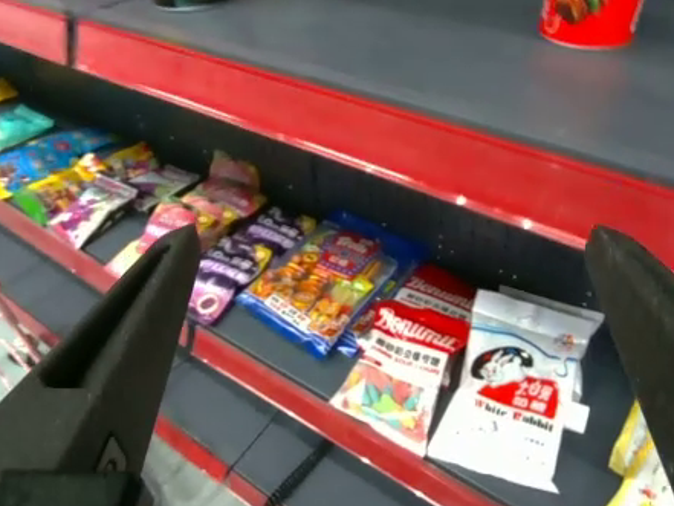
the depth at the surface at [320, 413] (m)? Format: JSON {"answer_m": 0.625}
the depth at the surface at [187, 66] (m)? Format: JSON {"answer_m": 0.373}
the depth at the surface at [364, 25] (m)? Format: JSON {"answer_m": 0.417}
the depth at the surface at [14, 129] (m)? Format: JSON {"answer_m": 1.100}
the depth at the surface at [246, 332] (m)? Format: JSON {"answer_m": 0.701}
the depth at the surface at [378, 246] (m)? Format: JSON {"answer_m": 0.765}
